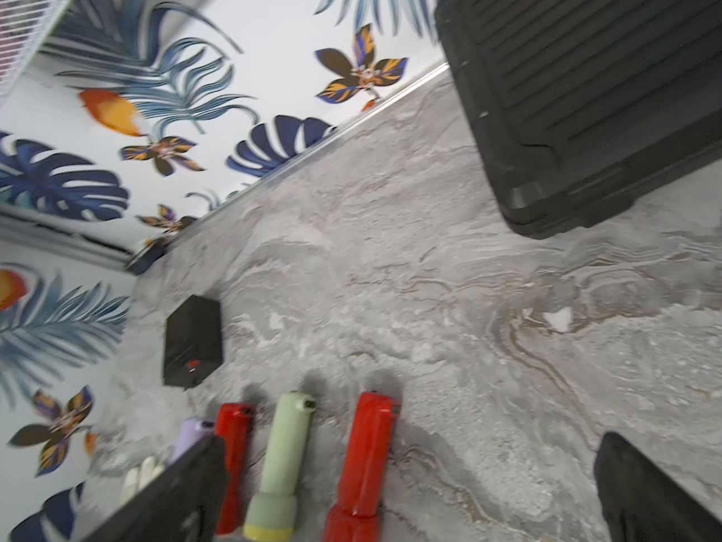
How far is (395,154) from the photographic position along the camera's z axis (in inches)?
18.44

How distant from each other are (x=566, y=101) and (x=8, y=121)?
741mm

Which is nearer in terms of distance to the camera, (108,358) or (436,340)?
(436,340)

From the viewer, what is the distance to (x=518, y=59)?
285 mm

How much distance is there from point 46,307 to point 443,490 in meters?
0.833

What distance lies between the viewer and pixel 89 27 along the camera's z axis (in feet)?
1.558

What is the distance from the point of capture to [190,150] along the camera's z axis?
2.161ft

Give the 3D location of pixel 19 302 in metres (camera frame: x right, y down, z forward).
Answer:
(-0.611, 0.049, 0.792)

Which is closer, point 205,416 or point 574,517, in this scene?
point 574,517

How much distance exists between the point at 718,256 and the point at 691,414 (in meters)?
0.099

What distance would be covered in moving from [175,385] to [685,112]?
2.094 ft

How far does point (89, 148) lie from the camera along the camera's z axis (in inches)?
25.65

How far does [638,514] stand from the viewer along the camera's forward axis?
2.99 inches

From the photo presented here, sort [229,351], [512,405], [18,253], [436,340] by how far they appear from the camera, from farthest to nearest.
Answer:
[18,253]
[229,351]
[436,340]
[512,405]

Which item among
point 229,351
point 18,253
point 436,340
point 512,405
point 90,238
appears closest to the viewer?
point 512,405

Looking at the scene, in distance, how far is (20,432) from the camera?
2.475 ft

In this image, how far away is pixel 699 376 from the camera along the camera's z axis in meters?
0.218

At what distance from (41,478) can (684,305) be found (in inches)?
38.25

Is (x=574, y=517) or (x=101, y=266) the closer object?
(x=574, y=517)

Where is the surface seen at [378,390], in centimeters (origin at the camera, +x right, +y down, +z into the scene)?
(2.1, 10.9, 38.4)

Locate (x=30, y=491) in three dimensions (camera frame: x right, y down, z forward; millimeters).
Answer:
(-540, 340, 745)

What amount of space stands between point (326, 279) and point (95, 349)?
24.54 inches

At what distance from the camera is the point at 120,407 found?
0.744 meters
